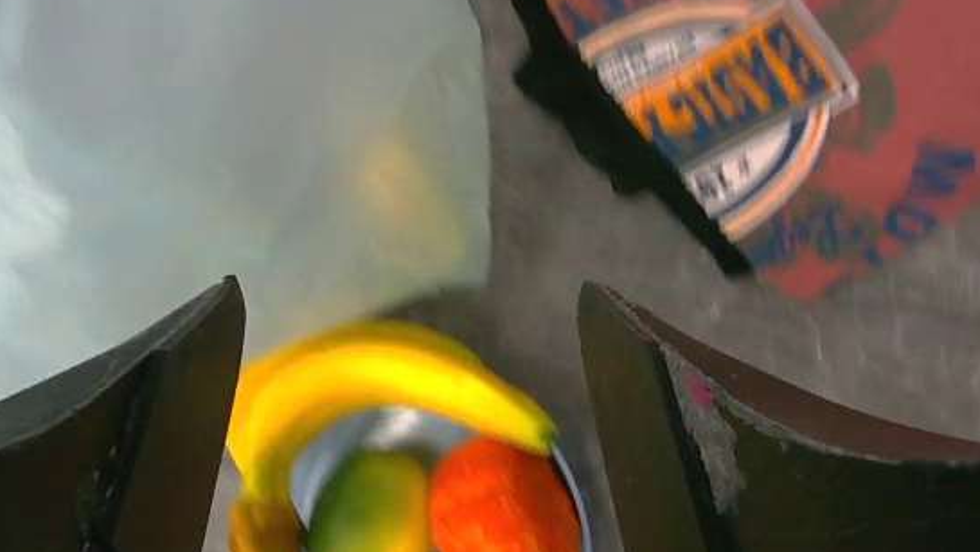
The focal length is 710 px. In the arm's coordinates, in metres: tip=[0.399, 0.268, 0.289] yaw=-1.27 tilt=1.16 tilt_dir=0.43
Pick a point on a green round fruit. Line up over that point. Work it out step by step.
Green round fruit: pixel (369, 534)
Spot straight below the gripper: (544, 363)
Gap right in the image ≈ -0.081 m
Gap up in the image ≈ -0.084 m
Image right, in the arm's axes = (cos(yaw), sin(yaw)) = (cos(-1.27), sin(-1.27)) = (0.296, -0.955)
Image up, in the arm's axes = (-sin(yaw), cos(yaw)) = (0.955, 0.296)
Move = gap right * image right + gap up * image up = -0.081 * (0.296, -0.955) + (-0.084) * (0.955, 0.296) = (-0.104, 0.052) m
New position = tip + move = (0.399, 0.268) + (-0.104, 0.052) = (0.295, 0.320) m
Distance to move = sqrt((-0.104)^2 + 0.052^2) = 0.116 m
Lined up to begin with (within 0.02 m)? 0.116 >= 0.02, so no
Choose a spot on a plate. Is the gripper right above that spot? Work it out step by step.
Plate: pixel (425, 434)
Spot straight below the gripper: (544, 363)
Gap right in the image ≈ -0.070 m
Gap up in the image ≈ -0.039 m
Image right, in the arm's axes = (cos(yaw), sin(yaw)) = (cos(-1.27), sin(-1.27)) = (0.296, -0.955)
Image up, in the arm's axes = (-sin(yaw), cos(yaw)) = (0.955, 0.296)
Move = gap right * image right + gap up * image up = -0.070 * (0.296, -0.955) + (-0.039) * (0.955, 0.296) = (-0.058, 0.055) m
New position = tip + move = (0.399, 0.268) + (-0.058, 0.055) = (0.341, 0.323) m
Distance to move = sqrt((-0.058)^2 + 0.055^2) = 0.080 m
Lined up (within 0.02 m)? 0.080 >= 0.02, so no
